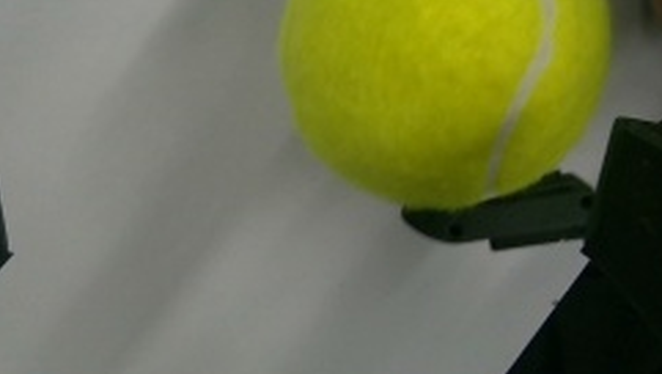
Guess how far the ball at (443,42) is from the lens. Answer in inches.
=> About 4.0 in.
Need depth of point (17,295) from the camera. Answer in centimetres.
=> About 18.3 cm.
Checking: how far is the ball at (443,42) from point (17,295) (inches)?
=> About 6.2 in.
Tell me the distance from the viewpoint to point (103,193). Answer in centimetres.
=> About 18.5 cm.
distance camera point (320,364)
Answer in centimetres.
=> About 21.0 cm.
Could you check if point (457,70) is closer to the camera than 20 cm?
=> Yep.
